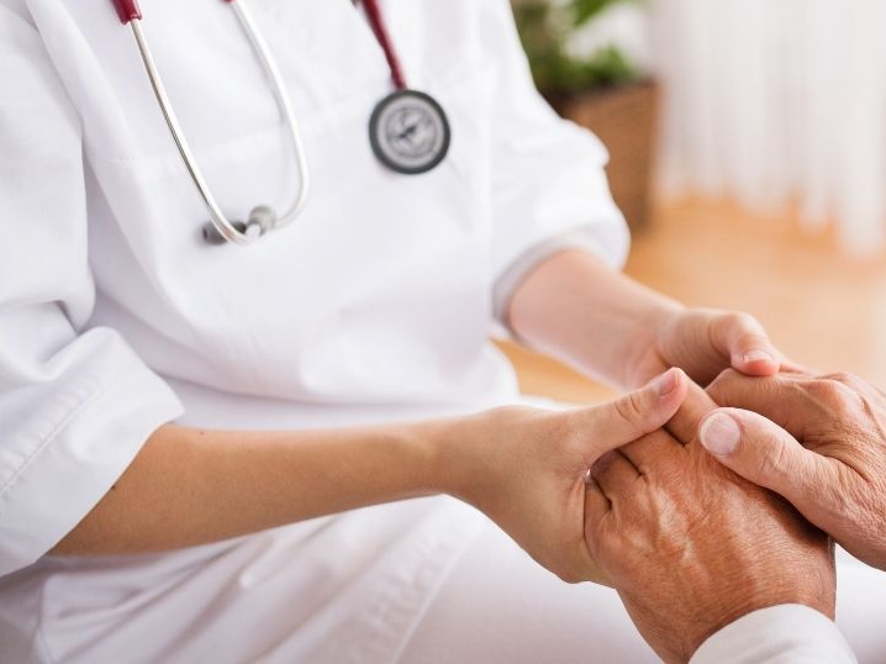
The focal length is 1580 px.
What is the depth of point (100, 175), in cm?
86.4
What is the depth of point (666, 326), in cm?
105.9
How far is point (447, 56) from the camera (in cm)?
103.2
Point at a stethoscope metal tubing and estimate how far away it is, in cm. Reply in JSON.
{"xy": [186, 147], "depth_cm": 87.2}
